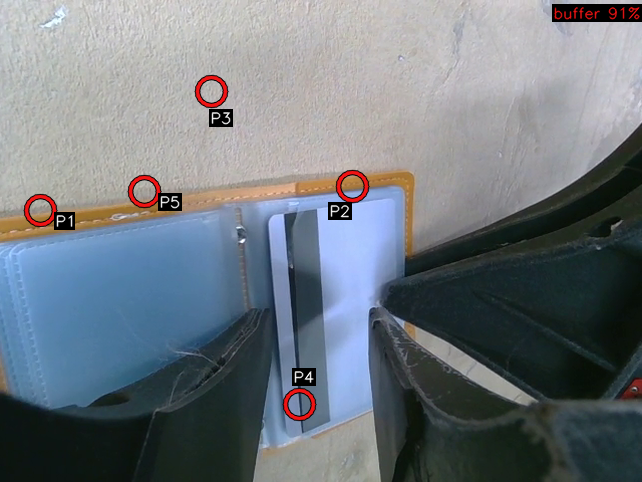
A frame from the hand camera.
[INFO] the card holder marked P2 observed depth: 169 millimetres.
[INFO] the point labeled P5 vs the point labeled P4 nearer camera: The point labeled P5.
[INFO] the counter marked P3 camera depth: 134 millimetres.
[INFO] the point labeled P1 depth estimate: 116 millimetres.
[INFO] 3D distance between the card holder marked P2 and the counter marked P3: 63 millimetres.
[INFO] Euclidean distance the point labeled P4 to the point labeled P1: 106 millimetres.
